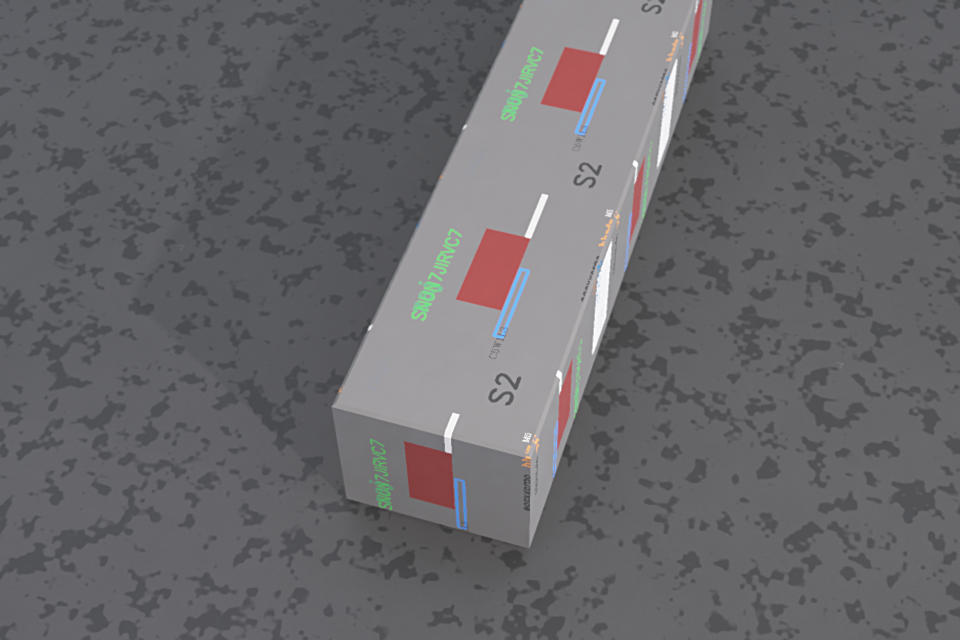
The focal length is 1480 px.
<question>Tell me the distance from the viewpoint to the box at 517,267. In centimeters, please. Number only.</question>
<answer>33.5</answer>
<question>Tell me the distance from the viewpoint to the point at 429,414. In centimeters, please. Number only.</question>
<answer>31.0</answer>
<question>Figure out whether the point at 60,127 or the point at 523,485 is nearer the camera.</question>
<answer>point at 523,485</answer>
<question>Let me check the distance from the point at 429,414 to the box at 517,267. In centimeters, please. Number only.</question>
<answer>4.5</answer>
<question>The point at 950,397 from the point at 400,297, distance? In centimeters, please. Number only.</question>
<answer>13.6</answer>
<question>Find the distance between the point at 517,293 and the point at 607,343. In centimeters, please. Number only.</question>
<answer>4.7</answer>
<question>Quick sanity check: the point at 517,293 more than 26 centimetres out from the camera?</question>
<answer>yep</answer>
